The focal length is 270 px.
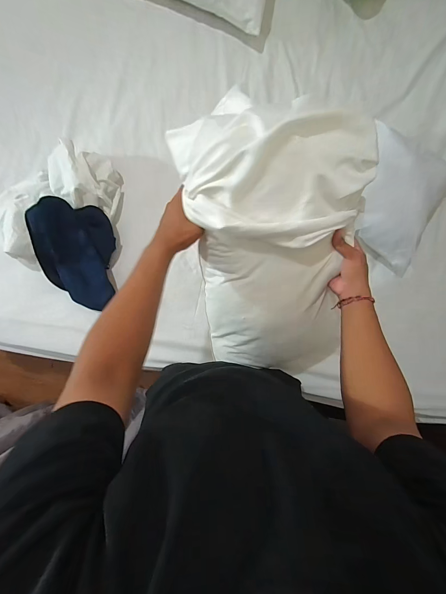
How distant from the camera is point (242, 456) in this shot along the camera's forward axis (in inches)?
9.25

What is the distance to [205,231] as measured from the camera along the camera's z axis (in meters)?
0.513

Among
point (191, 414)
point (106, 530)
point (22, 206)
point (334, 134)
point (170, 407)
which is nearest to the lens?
point (106, 530)

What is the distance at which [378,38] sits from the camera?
1051 millimetres

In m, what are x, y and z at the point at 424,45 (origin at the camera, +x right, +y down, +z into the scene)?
(0.692, -0.846, 0.964)

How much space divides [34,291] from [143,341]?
24.77 inches

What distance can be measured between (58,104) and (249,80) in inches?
25.17

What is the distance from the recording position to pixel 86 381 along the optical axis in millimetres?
352

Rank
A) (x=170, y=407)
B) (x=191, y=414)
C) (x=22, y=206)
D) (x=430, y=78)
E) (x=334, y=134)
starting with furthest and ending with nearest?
(x=430, y=78) > (x=22, y=206) > (x=334, y=134) > (x=170, y=407) > (x=191, y=414)

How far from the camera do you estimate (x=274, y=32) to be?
39.61 inches

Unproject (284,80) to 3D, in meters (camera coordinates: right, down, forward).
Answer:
(0.217, -0.723, 0.982)

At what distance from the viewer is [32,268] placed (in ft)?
2.827

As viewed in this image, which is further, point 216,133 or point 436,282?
point 436,282

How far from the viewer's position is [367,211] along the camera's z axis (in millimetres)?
825

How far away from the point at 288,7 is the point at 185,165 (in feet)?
3.182

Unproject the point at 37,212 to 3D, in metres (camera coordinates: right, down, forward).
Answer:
(-0.502, -0.221, 0.804)

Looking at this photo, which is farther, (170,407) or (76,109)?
(76,109)

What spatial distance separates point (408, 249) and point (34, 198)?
1116mm

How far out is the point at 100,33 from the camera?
3.235ft

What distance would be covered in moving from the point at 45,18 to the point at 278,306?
3.917ft

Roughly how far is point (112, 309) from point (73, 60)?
1022 mm

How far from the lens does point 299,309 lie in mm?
576

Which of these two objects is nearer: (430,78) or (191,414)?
(191,414)
